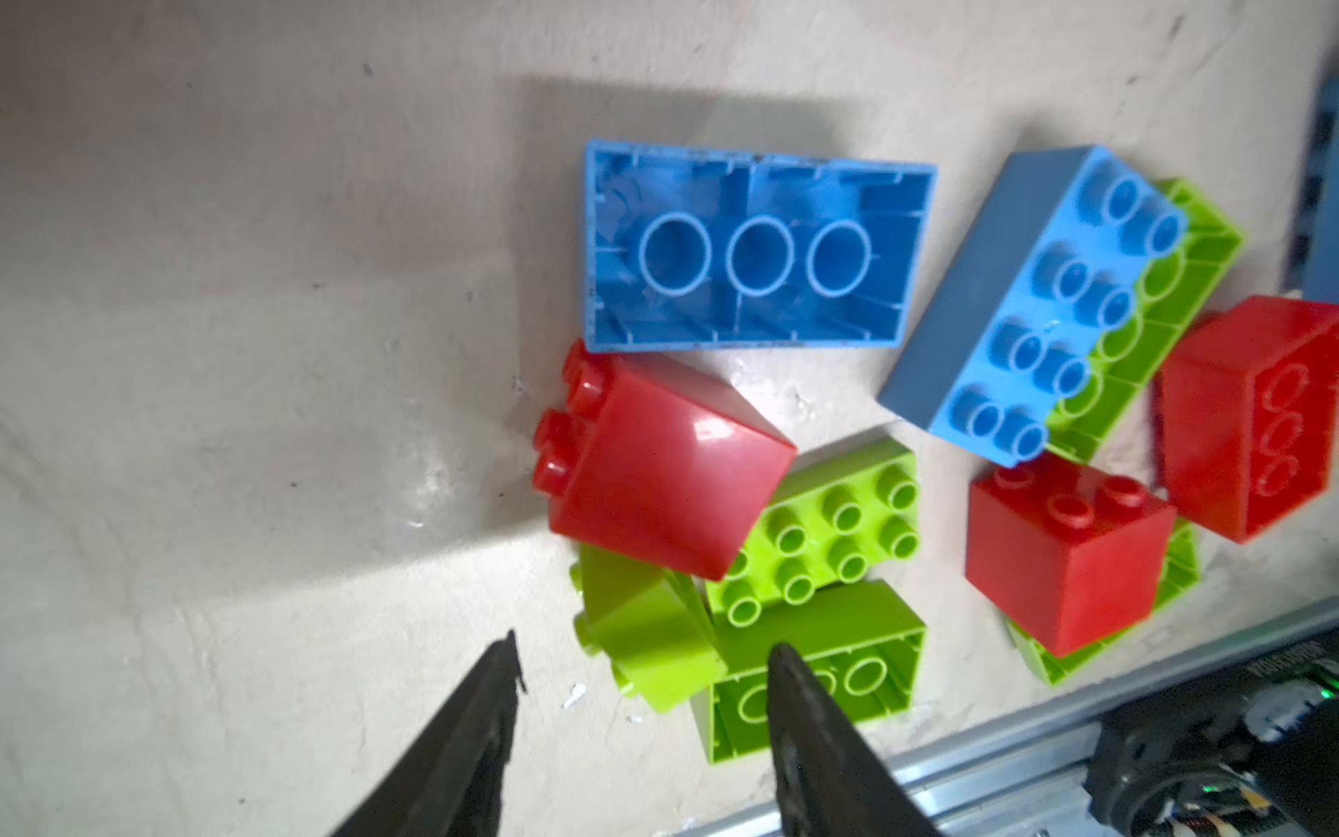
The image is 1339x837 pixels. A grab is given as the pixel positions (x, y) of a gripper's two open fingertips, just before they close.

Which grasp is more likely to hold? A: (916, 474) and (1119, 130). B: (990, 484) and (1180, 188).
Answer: A

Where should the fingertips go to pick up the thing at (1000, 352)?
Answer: [[886, 463], [1130, 149]]

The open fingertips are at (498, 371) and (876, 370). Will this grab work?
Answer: Yes

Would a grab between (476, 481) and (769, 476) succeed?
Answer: Yes

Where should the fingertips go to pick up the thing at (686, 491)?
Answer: [[487, 382], [780, 428]]

